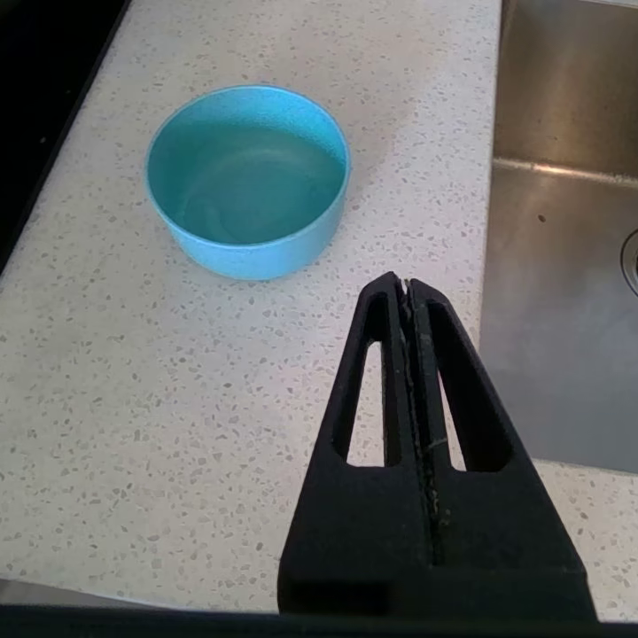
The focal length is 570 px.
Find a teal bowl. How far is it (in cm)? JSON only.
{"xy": [246, 156], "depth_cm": 38.5}
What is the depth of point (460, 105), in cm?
42.8
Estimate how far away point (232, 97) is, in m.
0.350
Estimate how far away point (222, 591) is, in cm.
28.8
